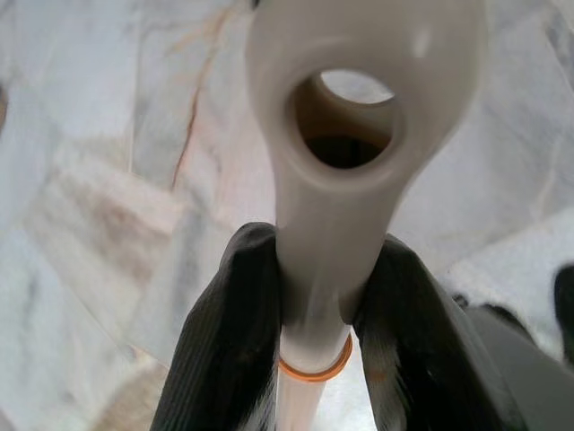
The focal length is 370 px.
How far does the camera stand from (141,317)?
0.800 metres

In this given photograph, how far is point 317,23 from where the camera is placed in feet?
0.265

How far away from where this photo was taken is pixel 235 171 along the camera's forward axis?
76.0 centimetres

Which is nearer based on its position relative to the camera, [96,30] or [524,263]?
[524,263]

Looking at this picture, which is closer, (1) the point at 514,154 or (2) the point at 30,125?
(1) the point at 514,154

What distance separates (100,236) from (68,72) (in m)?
0.409

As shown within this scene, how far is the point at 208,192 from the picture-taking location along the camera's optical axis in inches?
30.38

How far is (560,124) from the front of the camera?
24.34 inches

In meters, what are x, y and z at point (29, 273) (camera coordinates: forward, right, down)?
(0.889, -0.634, 0.151)

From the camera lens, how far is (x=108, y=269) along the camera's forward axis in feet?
2.718

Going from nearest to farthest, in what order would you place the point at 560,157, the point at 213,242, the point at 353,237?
the point at 353,237, the point at 560,157, the point at 213,242

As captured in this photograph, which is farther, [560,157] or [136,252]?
[136,252]

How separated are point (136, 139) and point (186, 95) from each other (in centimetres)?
15.3

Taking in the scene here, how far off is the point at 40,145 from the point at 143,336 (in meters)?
0.531

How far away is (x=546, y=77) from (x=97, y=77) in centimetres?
93.0

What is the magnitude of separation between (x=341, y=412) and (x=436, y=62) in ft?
2.322

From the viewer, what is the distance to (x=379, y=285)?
69 mm

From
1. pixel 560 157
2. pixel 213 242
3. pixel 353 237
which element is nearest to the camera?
pixel 353 237

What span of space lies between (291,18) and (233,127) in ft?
2.321

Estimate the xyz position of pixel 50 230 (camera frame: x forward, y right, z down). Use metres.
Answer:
(0.878, -0.574, 0.045)

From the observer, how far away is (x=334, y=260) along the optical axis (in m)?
0.070

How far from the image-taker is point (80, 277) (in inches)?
33.44

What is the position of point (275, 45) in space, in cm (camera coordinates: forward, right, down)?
(8.4, -0.3, -3.8)
